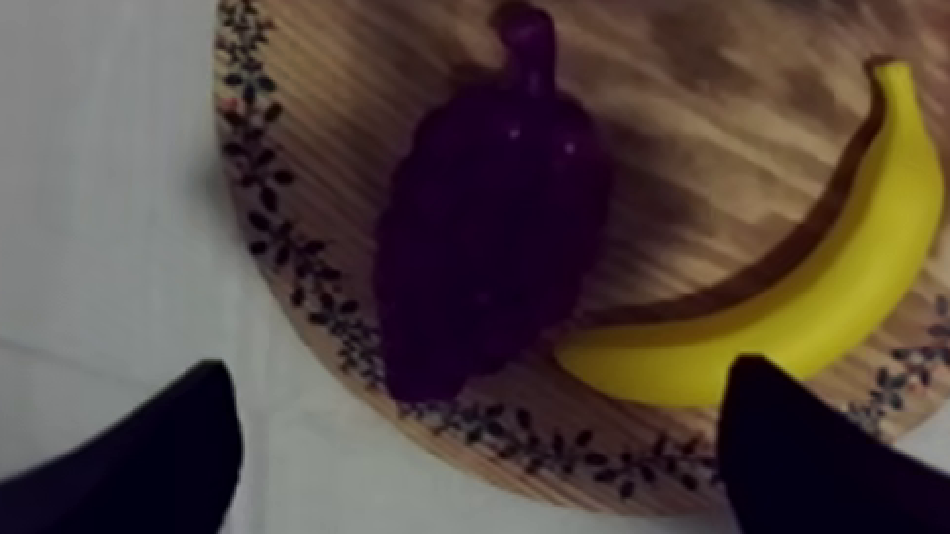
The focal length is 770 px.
Prompt: Which side of the grapes @ (487, 230), right or left in the image, would need padding to protect it from a sideways knock against the banana?
a. left
b. right
Response: b

Prompt: Would pushing the banana away from the grapes @ (487, 230) send it rightward in this image?
a. yes
b. no
Response: a

